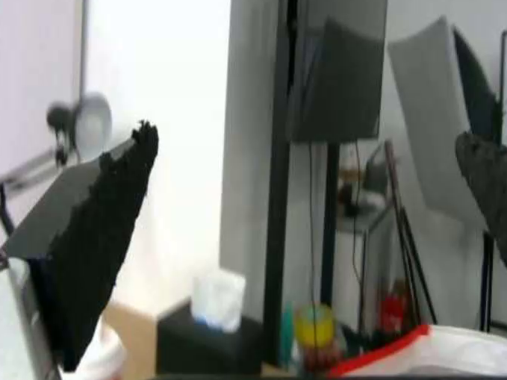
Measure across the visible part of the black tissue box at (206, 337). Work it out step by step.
Real span ≈ 22.0 cm
Endpoints: (157, 337), (261, 339)
Span in pixels = sqrt((261 - 157)^2 + (339 - 337)^2) = 104 px
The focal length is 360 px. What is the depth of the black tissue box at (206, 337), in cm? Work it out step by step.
Distance from the camera = focal length * real span / span in pixels = 360 * 22.0 / 104 = 76.2 cm
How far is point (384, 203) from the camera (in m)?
2.373
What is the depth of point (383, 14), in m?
1.563
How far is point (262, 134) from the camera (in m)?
1.058
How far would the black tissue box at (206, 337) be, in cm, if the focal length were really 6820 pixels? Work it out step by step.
Distance from the camera = focal length * real span / span in pixels = 6820 * 22.0 / 104 = 1442.7 cm
